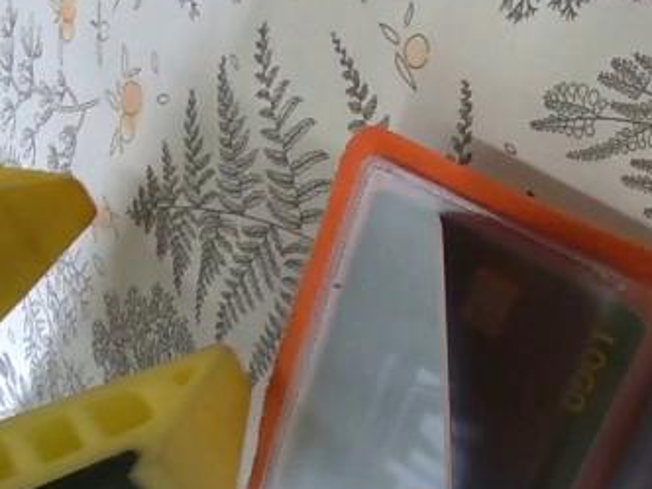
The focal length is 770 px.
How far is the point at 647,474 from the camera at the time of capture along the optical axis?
0.114 metres

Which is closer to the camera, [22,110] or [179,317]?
[179,317]

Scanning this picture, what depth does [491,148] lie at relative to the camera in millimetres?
152

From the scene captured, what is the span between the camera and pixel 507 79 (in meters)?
0.149

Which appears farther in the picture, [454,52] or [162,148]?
[162,148]

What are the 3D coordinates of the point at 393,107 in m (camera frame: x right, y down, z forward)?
(0.016, -0.031, 0.173)

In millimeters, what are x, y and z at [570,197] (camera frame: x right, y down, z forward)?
(45, -9, 138)

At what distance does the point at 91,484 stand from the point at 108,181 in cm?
16.1

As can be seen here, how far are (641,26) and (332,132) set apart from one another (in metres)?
0.082

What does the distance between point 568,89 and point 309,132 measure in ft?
0.246

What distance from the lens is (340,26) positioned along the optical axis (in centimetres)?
18.5

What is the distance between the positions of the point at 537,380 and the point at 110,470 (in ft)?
0.238

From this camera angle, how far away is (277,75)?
0.204 m

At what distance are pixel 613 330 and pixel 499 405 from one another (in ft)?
0.071

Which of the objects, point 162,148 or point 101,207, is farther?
point 101,207

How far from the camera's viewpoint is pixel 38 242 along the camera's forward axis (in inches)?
9.38

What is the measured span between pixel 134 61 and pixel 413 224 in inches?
6.30

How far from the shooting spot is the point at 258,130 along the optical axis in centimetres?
21.1

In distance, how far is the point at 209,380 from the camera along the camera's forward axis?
15.5 centimetres

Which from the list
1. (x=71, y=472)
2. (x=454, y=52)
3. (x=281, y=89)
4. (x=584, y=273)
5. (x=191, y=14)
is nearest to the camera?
(x=584, y=273)

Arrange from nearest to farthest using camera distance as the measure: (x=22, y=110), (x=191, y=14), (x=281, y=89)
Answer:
(x=281, y=89)
(x=191, y=14)
(x=22, y=110)

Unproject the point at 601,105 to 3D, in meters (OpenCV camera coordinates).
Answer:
(0.050, -0.025, 0.133)

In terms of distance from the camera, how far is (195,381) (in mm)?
154
